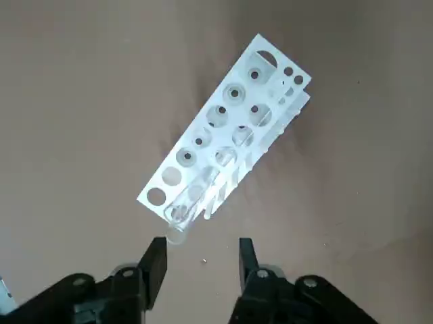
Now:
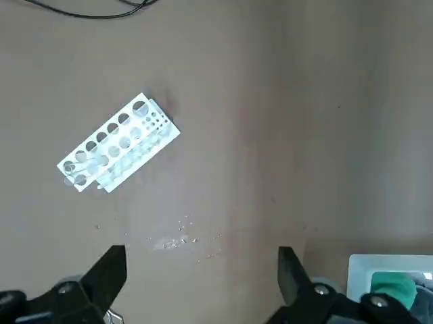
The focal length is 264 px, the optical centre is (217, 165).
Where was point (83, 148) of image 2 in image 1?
[174, 163]
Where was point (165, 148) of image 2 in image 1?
[287, 129]
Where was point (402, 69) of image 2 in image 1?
out of view
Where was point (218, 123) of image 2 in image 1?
[372, 65]
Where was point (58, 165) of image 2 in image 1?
[139, 198]
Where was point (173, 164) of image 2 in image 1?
[303, 151]
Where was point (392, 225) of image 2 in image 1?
out of view
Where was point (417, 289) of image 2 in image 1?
out of view
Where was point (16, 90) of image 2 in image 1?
[44, 92]
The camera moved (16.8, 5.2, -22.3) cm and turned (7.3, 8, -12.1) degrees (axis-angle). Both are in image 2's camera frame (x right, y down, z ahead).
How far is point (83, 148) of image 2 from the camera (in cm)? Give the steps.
Match in image 1: (174, 163)
Lens distortion: small
With the camera's turn undone = (174, 163) rotated by (-7.3, -8, 12.1) degrees = (133, 184)
Disparity in x = 133 - 83 = 50 px
Pixels from centre = 133 - 217 = -84 px
Depth = (focal length * move right - pixels from centre * move ahead) / disparity = (264 * 16.8 - (-84) * (-22.3)) / 50 = (4435.2 - 1873.2) / 50 = 2562 / 50 = 51.2 cm
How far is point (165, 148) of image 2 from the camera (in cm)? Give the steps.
Match in image 1: (287, 129)
Lens distortion: small
With the camera's turn undone = (287, 129) rotated by (-7.3, -8, 12.1) degrees = (251, 174)
Disparity in x = 251 - 165 = 86 px
Pixels from centre = 251 - 217 = 34 px
Depth = (focal length * move right - pixels from centre * move ahead) / disparity = (264 * 16.8 - 34 * (-22.3)) / 86 = (4435.2 - (-758.2)) / 86 = 5193.4 / 86 = 60.4 cm
